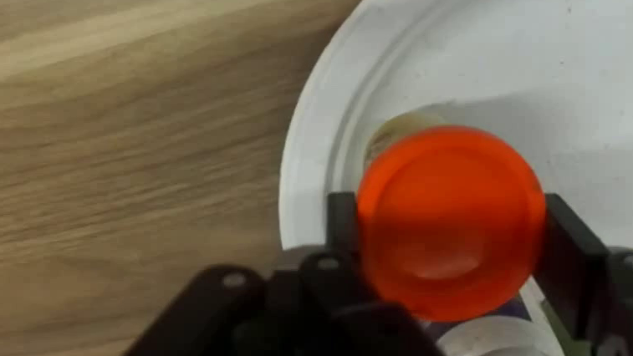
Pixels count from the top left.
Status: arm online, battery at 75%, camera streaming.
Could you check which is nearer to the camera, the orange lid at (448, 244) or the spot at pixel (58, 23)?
That's the orange lid at (448, 244).

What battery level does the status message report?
75%

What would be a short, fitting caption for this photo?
Gripper holding an orange round object

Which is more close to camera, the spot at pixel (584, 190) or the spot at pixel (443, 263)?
The spot at pixel (443, 263), by the look of it.

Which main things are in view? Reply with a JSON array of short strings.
["black gripper", "round orange object", "white round plate or tray", "wood-grain surface"]

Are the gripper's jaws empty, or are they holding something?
Holding something

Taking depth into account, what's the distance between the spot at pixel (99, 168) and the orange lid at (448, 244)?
Estimated: 146 mm.

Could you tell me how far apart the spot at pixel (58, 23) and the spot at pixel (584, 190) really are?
205 mm or so.

